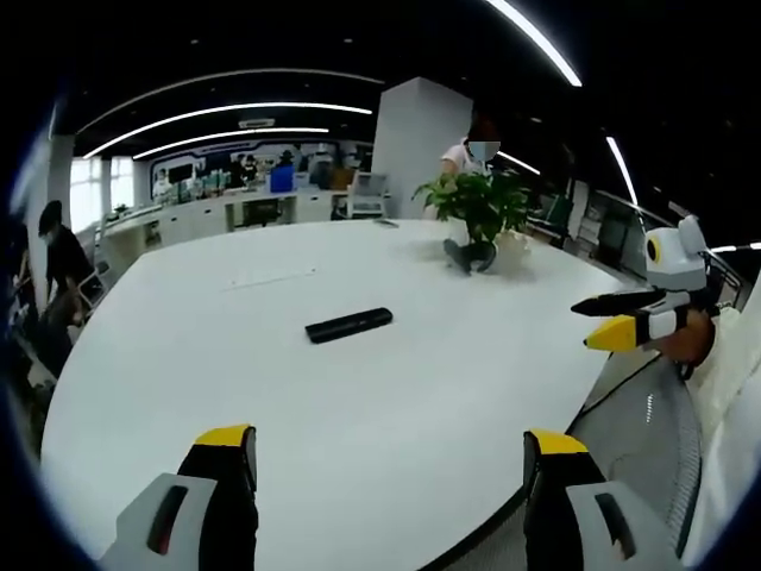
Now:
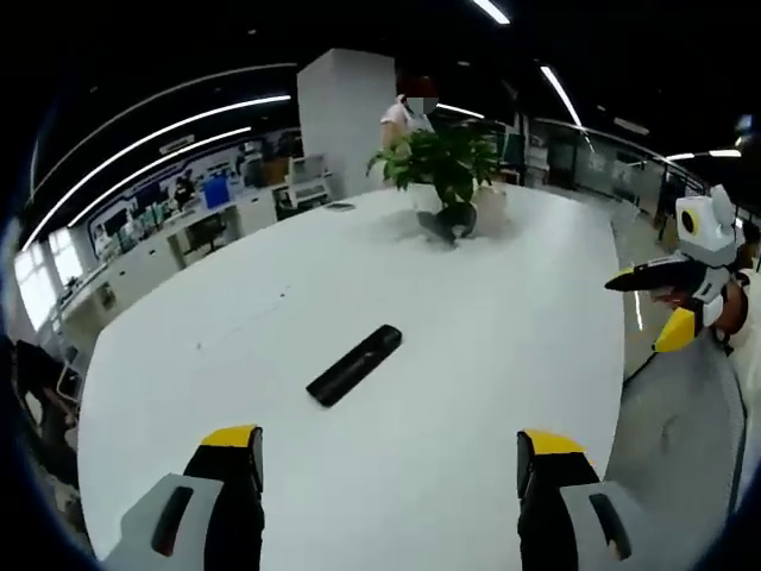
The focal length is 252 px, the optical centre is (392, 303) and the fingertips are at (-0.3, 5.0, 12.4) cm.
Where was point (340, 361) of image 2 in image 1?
[338, 319]
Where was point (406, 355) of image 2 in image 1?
[393, 330]
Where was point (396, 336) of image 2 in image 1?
[388, 317]
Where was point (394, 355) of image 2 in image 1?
[382, 328]
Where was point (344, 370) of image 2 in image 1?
[339, 325]
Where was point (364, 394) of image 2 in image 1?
[347, 345]
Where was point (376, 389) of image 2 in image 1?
[358, 344]
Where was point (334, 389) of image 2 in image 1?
[327, 334]
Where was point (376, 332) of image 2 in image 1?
[373, 310]
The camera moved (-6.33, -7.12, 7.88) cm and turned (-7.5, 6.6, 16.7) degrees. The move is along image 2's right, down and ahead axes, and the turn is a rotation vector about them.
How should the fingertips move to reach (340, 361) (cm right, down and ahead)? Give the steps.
In image 1: (338, 319)
Lens distortion: small
With the camera's turn undone = (338, 319) rotated by (7.5, -6.6, -16.7) degrees = (310, 306)
Disparity in y = 306 − 361 = -55 px
Pixels from centre = 306 − 303 = 3 px
Depth = (focal length × move down − pixels from centre × move ahead) / disparity = (252 × (-7.12) − 3 × 7.88) / (-55) = (-1794.24 − 23.64) / (-55) = -1817.88 / (-55) = 33.1 cm
Right of the camera ≈ -7.0 cm
Down from the camera ≈ 7.7 cm
Offset = (right, down, depth) − fingertips = (-7.0, 7.7, 33.1) − (-0.3, 5.0, 12.4) = (-6.7, 2.7, 20.7) cm
If I closed now, would that point be between the fingertips? no
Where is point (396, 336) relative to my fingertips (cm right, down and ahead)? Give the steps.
In image 1: (388, 317)
Lens distortion: small
With the camera's turn undone = (388, 317) rotated by (7.5, -6.6, -16.7) degrees = (359, 289)
Disparity in y = 289 − 336 = -47 px
Pixels from centre = 289 − 303 = -14 px
Depth = (focal length × move down − pixels from centre × move ahead) / disparity = (252 × (-7.12) − (-14) × 7.88) / (-47) = (-1794.24 − (-110.32)) / (-47) = -1683.92 / (-47) = 35.8 cm
Right of the camera = (x − centre x) × depth / focal length = (396 − 392) × 35.8 / 252 = 0.6 cm
Down from the camera = (y − centre y) × depth / focal length = (336 − 303) × 35.8 / 252 = 4.7 cm
Offset = (right, down, depth) − fingertips = (0.6, 4.7, 35.8) − (-0.3, 5.0, 12.4) = (0.9, -0.3, 23.4) cm
If I closed now, would that point be between the fingertips? no
